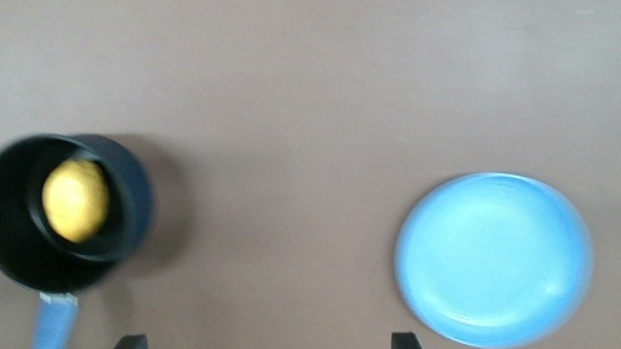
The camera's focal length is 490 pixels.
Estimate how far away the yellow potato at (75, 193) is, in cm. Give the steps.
True size: about 9.1 cm
Edges: (75, 160), (75, 241)
Size in pixels = 241 - 160 = 81 px
Depth = focal length * true size / size in pixels = 490 * 9.1 / 81 = 55.0 cm
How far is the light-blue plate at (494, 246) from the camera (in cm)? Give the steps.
True size: about 22.2 cm
Edges: (395, 261), (591, 261)
Size in pixels = 591 - 395 = 196 px
Depth = focal length * true size / size in pixels = 490 * 22.2 / 196 = 55.5 cm
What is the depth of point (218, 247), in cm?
57.9
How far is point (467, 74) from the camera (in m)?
0.53
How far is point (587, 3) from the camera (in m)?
0.51
